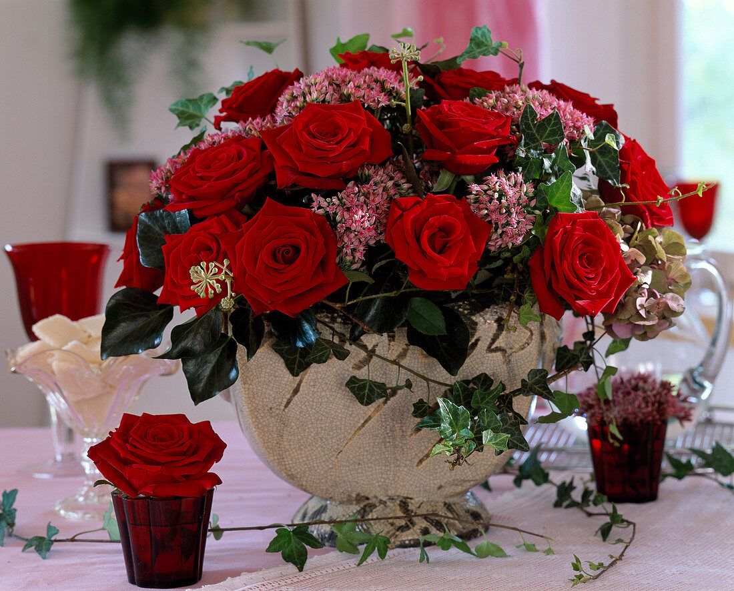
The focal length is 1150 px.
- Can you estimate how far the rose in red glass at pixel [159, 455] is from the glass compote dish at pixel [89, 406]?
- 26.1 cm
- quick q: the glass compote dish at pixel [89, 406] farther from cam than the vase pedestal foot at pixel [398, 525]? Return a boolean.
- true
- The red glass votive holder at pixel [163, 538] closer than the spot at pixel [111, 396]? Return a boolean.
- true
